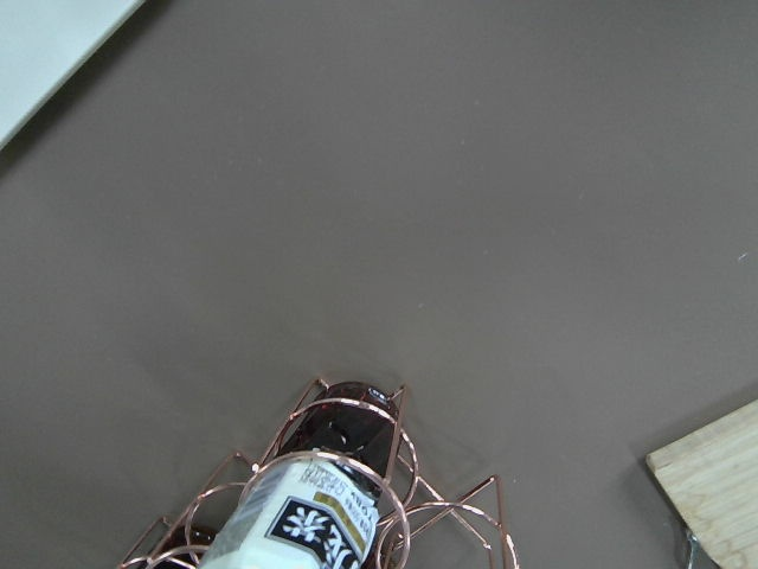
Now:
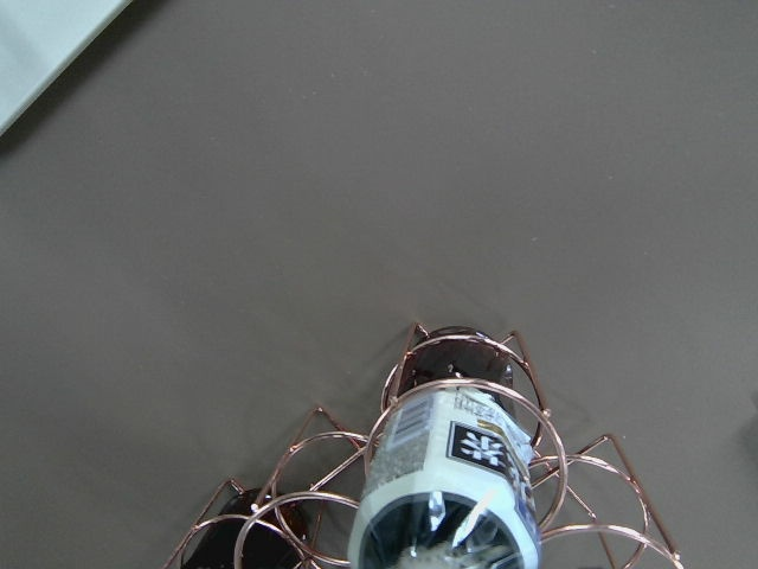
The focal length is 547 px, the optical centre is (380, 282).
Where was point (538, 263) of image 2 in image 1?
[424, 324]
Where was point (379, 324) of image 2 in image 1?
[286, 378]
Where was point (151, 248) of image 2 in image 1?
[78, 312]
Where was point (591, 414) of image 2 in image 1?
[483, 458]
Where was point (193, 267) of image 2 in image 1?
[117, 328]
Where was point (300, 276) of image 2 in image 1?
[212, 336]
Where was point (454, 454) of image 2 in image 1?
[273, 533]
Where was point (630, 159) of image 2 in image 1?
[499, 232]
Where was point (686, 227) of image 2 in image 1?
[555, 291]
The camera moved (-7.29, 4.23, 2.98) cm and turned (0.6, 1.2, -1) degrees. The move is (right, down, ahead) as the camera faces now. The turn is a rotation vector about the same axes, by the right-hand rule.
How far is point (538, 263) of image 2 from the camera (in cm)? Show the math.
In image 1: (424, 324)
Lens distortion: small
Corrected for the turn = (424, 324) rotated by (-0.6, -1.2, 1) degrees = (412, 330)
Disparity in x = 412 − 538 = -126 px
Pixels from centre = 412 − 380 = 32 px
Depth = (focal length × move right − pixels from centre × move ahead) / disparity = (547 × (-7.29) − 32 × 2.98) / (-126) = (-3987.63 − 95.36) / (-126) = -4082.99 / (-126) = 32.4 cm
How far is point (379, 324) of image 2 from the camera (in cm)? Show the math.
In image 1: (286, 378)
Lens distortion: small
Corrected for the turn = (286, 378) rotated by (-0.6, -1.2, 1) degrees = (272, 383)
Disparity in x = 272 − 379 = -107 px
Pixels from centre = 272 − 380 = -108 px
Depth = (focal length × move right − pixels from centre × move ahead) / disparity = (547 × (-7.29) − (-108) × 2.98) / (-107) = (-3987.63 − (-321.84)) / (-107) = -3665.79 / (-107) = 34.3 cm
